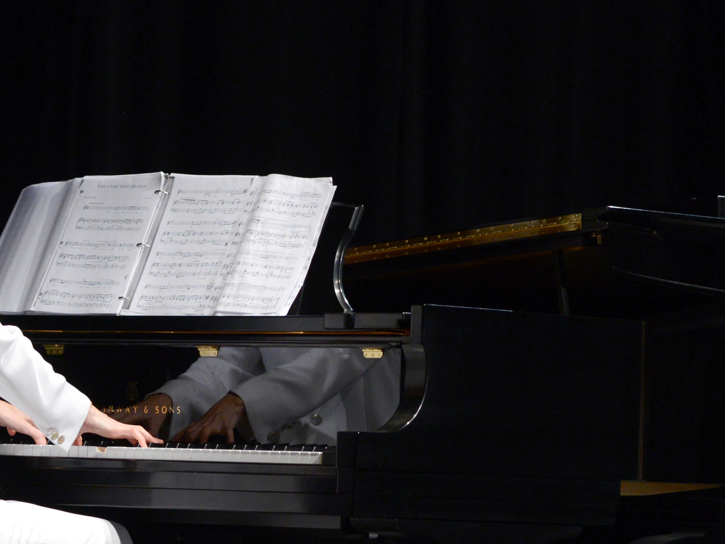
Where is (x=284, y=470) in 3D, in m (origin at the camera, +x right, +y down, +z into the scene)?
(-0.12, 0.31, 7.72)

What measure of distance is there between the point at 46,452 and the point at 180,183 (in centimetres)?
58

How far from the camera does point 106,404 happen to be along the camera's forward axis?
8764 millimetres

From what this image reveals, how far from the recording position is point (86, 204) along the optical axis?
28.4 feet

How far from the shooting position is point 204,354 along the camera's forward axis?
846 cm

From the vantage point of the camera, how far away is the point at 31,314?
27.8ft

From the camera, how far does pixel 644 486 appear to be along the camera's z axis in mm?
8999

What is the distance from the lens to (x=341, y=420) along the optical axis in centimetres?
810

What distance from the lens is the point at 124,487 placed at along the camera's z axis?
7974mm

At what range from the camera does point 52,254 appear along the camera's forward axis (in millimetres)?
8615

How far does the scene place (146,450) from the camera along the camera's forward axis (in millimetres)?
7912

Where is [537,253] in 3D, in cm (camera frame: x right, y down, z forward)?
(31, -3, 870)

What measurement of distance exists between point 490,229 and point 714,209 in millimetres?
2074

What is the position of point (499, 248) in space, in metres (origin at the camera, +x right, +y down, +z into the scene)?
(0.24, -0.04, 8.73)
